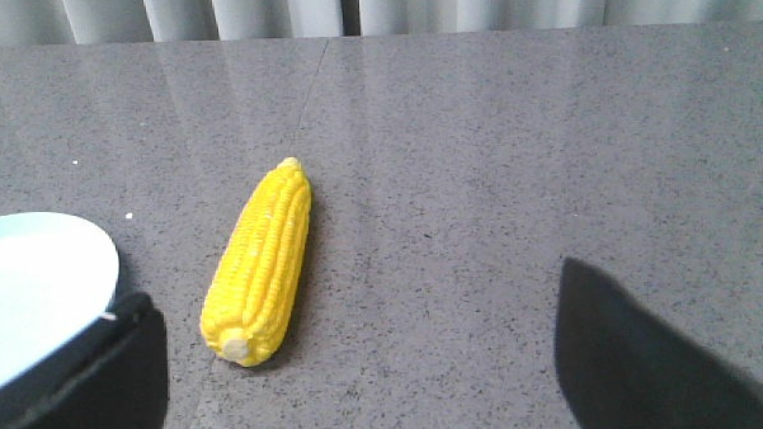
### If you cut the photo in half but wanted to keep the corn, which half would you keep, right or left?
left

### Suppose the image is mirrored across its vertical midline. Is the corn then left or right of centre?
right

